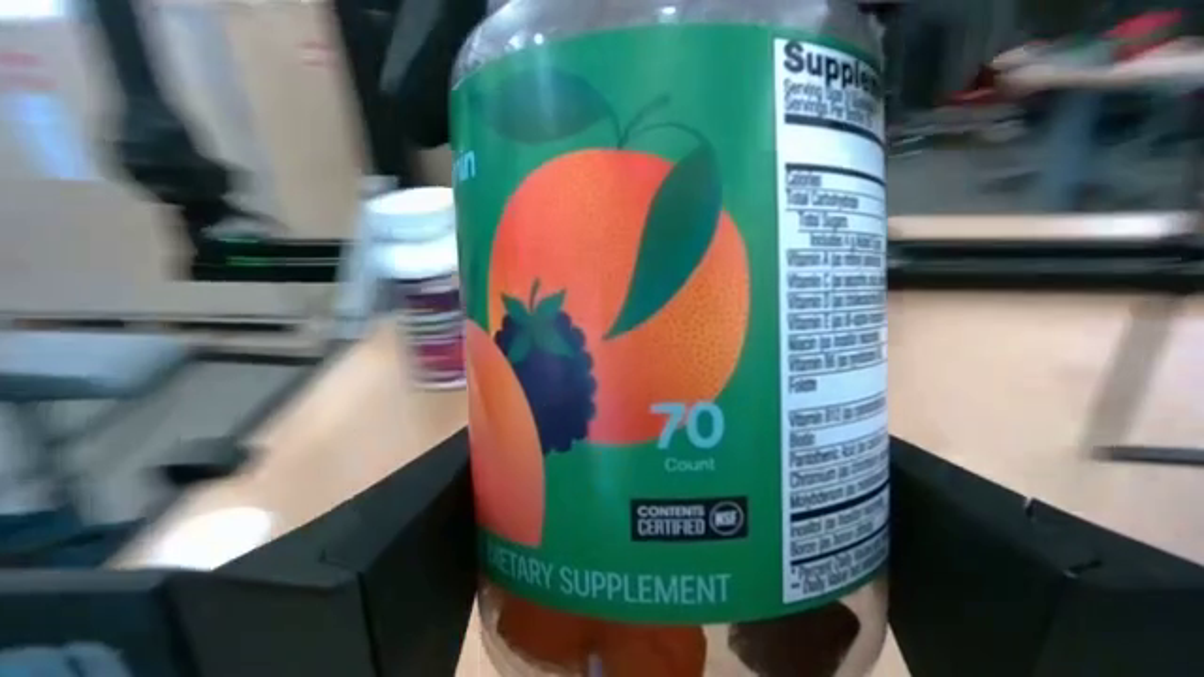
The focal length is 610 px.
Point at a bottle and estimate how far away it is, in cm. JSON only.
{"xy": [666, 123], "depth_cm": 6.6}
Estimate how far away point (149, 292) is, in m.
2.201
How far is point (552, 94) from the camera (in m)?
0.069
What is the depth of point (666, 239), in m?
0.067
